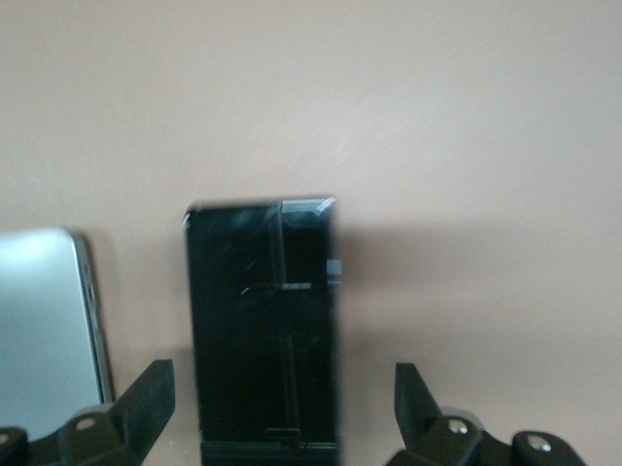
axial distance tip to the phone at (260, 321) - 1.3cm
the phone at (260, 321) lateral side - left
